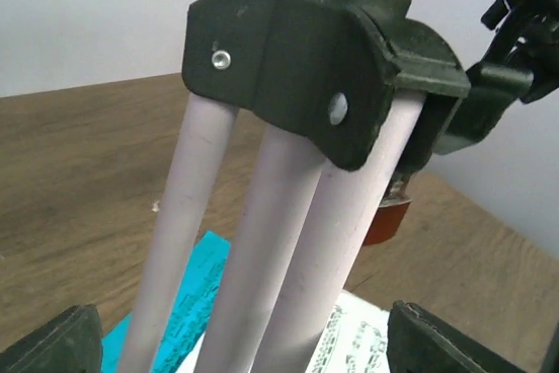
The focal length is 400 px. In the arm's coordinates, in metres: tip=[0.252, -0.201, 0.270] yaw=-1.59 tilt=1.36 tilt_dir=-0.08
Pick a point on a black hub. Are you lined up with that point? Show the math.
Black hub: pixel (309, 68)
Going straight down, the gripper lands: below the picture
Gap right in the picture ≈ 0.001 m
Gap up in the picture ≈ 0.033 m
Picture right, in the arm's axes = (cos(yaw), sin(yaw)) = (cos(-1.59), sin(-1.59)) = (-0.019, -1.000)
Picture up, in the arm's axes = (-sin(yaw), cos(yaw)) = (1.000, -0.019)
Move = gap right × picture right + gap up × picture up = 0.001 × (-0.019, -1.000) + 0.033 × (1.000, -0.019) = (0.033, -0.002) m
Target = tip + move = (0.252, -0.201) + (0.033, -0.002) = (0.285, -0.203) m
Length of the move = √(0.033² + (-0.002)²) = 0.033 m
Lined up (within 0.02 m)? 0.033 ≥ 0.02, so no
